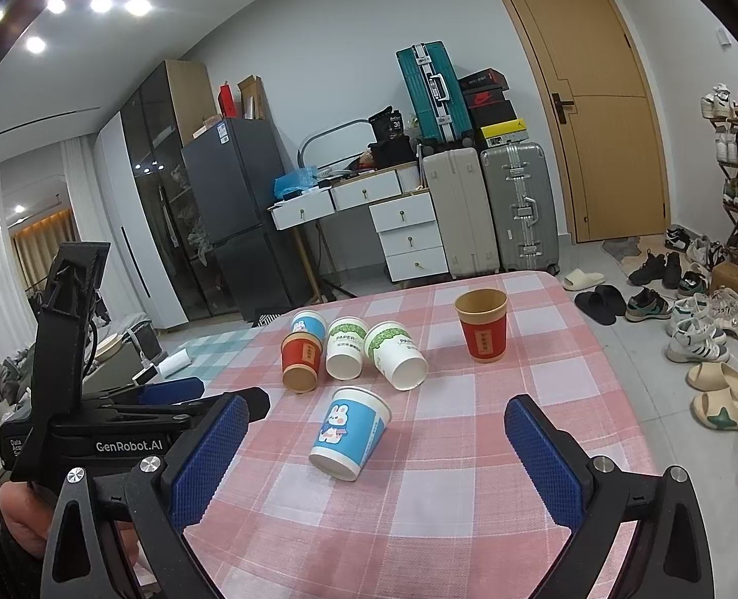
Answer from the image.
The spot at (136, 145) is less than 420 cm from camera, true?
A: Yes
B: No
A: Yes

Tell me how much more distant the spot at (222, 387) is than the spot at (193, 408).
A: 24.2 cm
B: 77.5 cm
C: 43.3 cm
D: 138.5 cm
C: 43.3 cm

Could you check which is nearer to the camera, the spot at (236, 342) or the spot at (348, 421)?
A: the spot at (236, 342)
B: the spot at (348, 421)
B: the spot at (348, 421)

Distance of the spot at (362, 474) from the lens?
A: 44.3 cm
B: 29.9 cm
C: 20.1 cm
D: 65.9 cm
B: 29.9 cm

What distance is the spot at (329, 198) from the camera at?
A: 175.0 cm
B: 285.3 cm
A: 175.0 cm

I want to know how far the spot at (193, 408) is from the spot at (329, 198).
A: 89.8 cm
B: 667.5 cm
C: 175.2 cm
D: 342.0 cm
C: 175.2 cm

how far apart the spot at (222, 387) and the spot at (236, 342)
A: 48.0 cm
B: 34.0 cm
A: 48.0 cm

